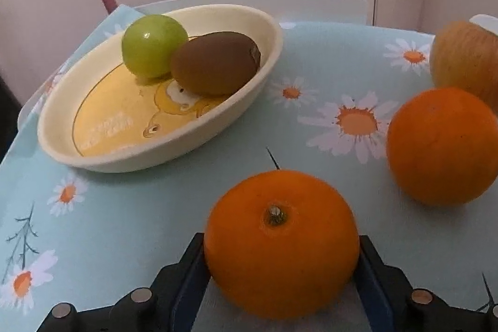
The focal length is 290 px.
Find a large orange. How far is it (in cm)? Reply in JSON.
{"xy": [280, 238], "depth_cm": 8.7}
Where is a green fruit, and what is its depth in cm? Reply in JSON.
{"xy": [153, 38], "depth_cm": 18.4}
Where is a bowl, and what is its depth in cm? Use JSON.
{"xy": [106, 121], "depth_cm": 19.1}
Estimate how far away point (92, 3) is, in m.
0.62
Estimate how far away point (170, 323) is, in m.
0.07
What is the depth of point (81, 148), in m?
0.17
